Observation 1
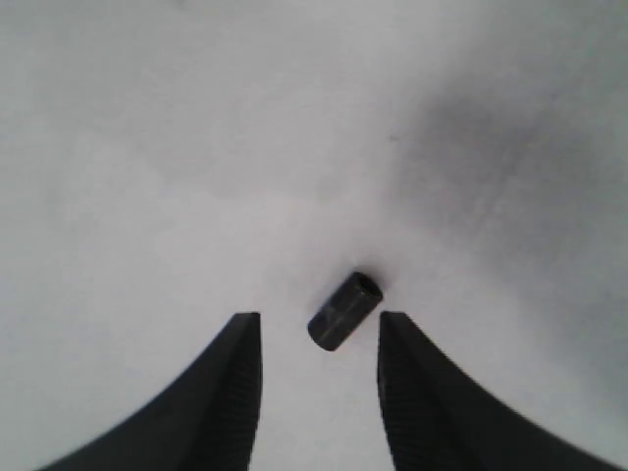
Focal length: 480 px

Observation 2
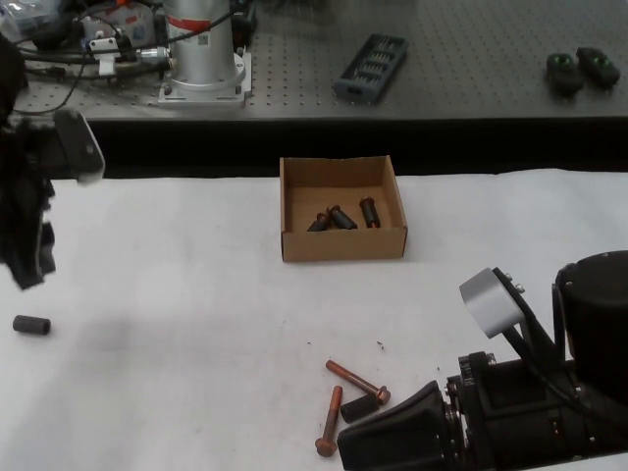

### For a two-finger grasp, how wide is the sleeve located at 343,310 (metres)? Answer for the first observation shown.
0.018 m

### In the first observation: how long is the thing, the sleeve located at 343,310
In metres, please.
0.039 m

